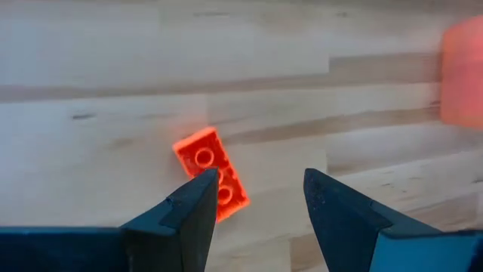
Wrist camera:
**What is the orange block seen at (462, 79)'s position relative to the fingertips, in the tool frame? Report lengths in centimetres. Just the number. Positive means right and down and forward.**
[+22.8, -2.5, +17.4]

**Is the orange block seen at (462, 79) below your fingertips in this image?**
no

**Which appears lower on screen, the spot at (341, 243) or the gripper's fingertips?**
the spot at (341, 243)

